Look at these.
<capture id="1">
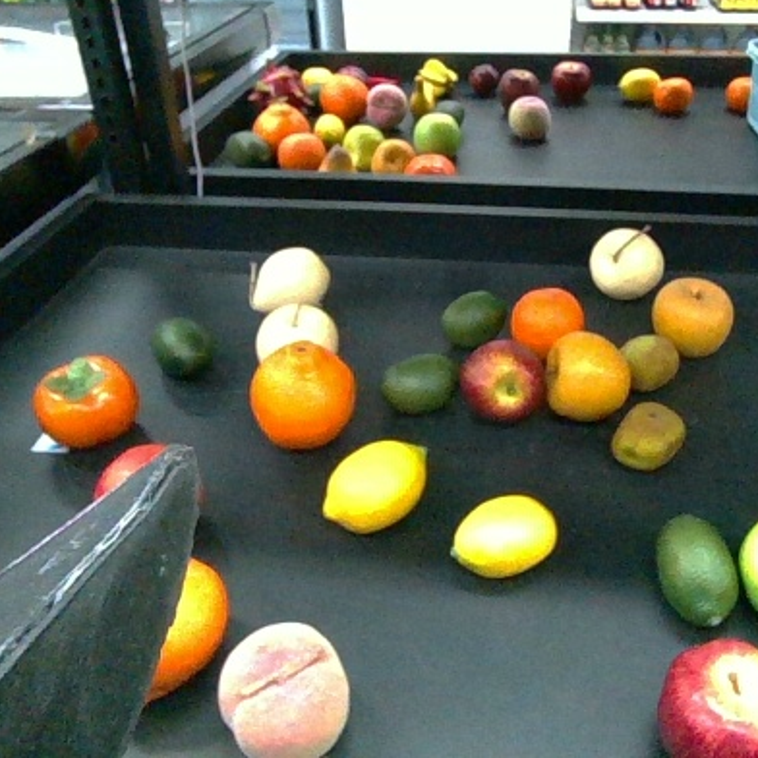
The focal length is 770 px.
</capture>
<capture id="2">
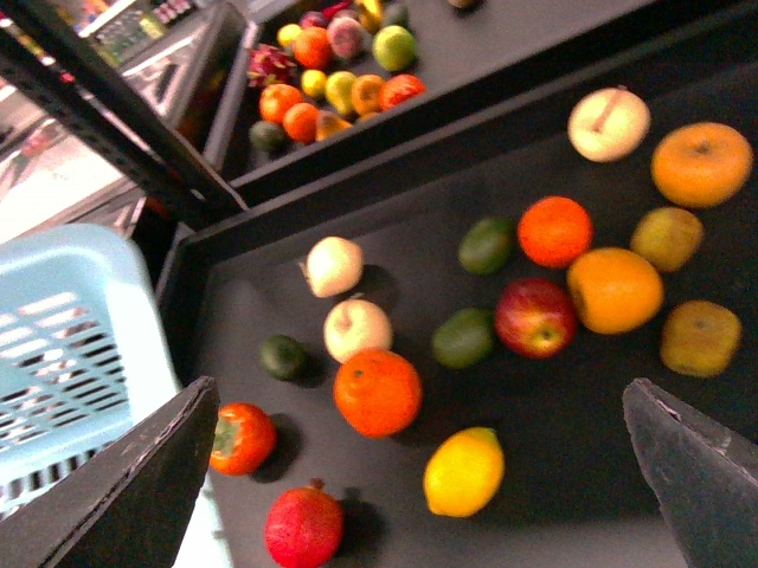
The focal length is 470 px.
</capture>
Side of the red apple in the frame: right.
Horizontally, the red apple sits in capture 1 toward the right.
